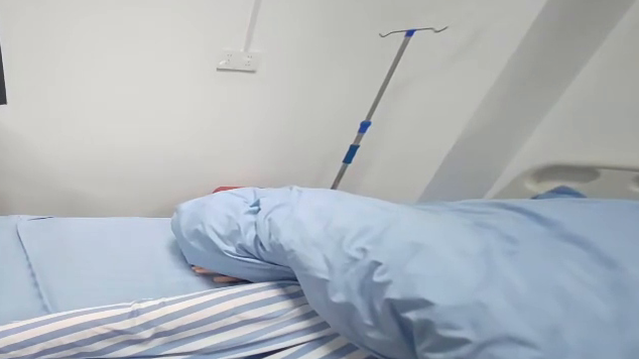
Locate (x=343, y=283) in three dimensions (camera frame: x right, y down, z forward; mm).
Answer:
(36, 196, 529)

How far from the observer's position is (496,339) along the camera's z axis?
0.419m

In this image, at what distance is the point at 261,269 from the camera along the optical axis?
0.699 metres

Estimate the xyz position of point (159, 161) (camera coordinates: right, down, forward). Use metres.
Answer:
(-0.603, -0.123, 1.285)

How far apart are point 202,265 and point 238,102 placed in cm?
98.5

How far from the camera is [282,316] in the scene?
589mm

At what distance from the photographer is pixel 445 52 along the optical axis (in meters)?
1.552

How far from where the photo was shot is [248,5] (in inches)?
52.08

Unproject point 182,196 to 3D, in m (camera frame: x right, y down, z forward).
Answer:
(-0.543, 0.087, 1.400)

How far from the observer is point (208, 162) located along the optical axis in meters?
1.426

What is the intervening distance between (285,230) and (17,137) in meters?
1.221

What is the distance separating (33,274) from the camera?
20.54 inches

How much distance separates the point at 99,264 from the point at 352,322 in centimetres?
55.3

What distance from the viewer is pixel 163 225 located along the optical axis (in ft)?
3.179

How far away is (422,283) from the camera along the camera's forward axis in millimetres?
481
